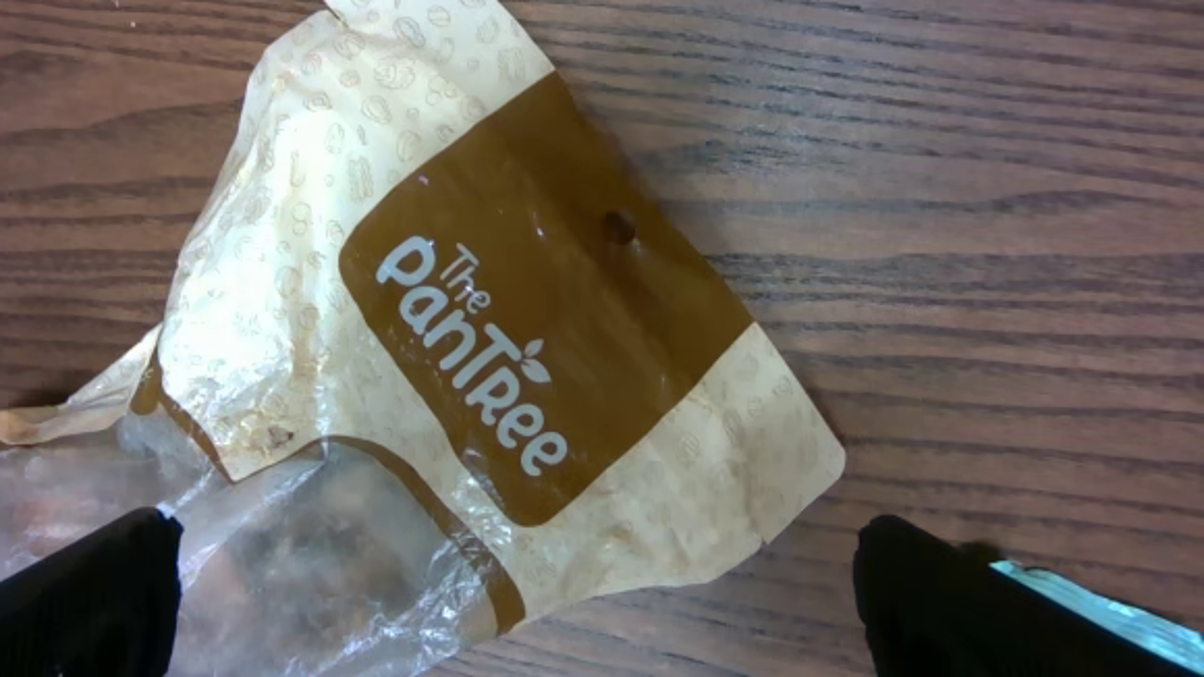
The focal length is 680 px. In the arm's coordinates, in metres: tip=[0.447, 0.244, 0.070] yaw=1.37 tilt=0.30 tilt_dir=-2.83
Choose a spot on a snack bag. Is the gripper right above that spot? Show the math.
Snack bag: at (463, 420)
Going straight down, the gripper lands at: (566, 436)
Error right in the picture ≈ -0.020 m
Error up in the picture ≈ 0.003 m
Picture right, in the arm's axes = (cos(yaw), sin(yaw)) = (cos(1.37), sin(1.37)) = (0.199, 0.980)
Picture up, in the arm's axes = (-sin(yaw), cos(yaw)) = (-0.980, 0.199)
Move = error right × picture right + error up × picture up = -0.020 × (0.199, 0.980) + 0.003 × (-0.980, 0.199) = (-0.007, -0.019) m
New position = tip + move = (0.447, 0.244) + (-0.007, -0.019) = (0.440, 0.225) m
Distance to move = √((-0.007)² + (-0.019)²) = 0.02025 m
Lined up (within 0.02 m)? 0.02025 ≥ 0.02, so no
